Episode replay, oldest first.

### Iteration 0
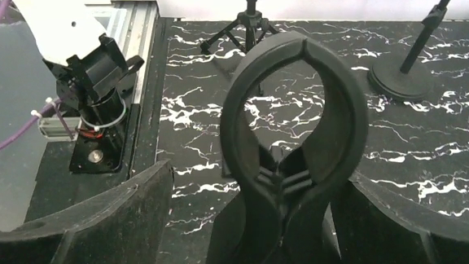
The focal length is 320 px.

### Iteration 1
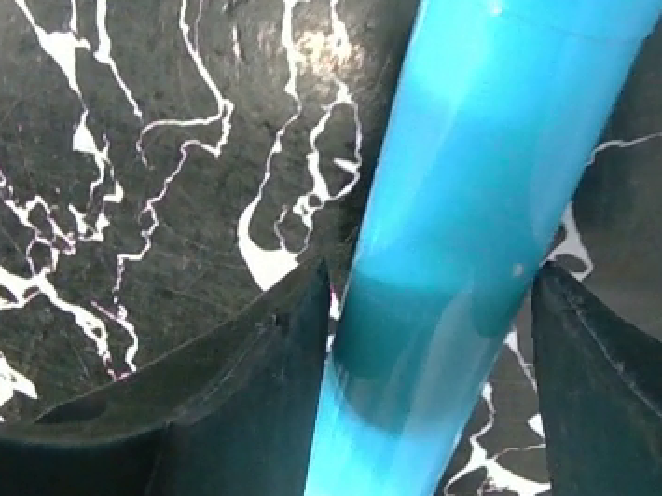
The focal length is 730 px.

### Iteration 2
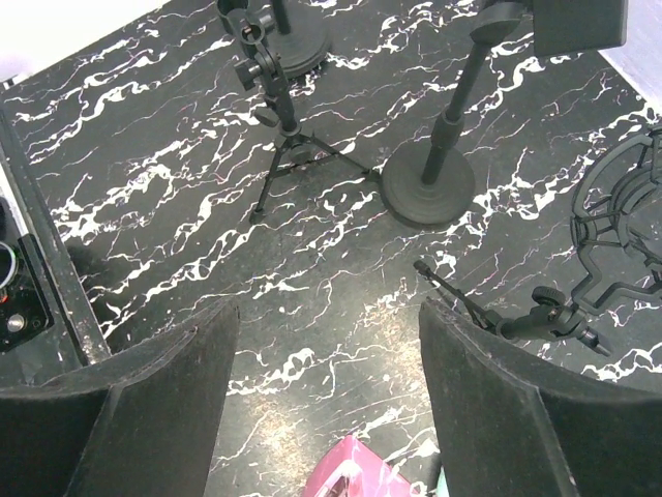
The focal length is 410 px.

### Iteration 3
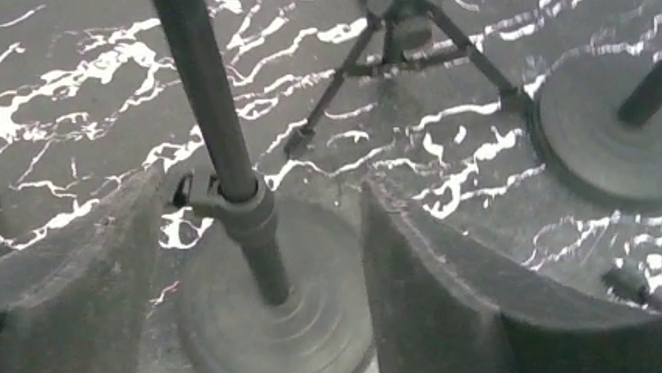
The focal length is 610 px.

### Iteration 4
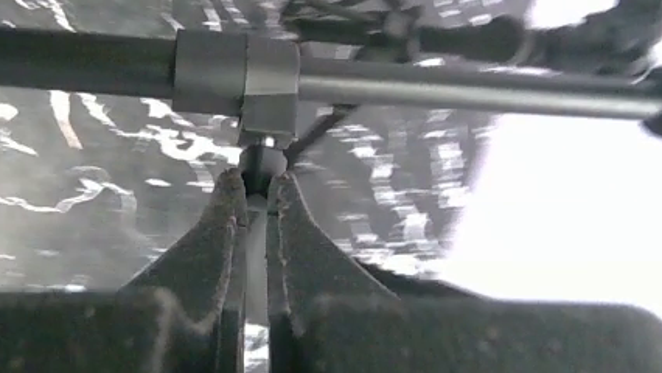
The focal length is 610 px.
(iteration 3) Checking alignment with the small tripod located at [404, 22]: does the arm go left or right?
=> right
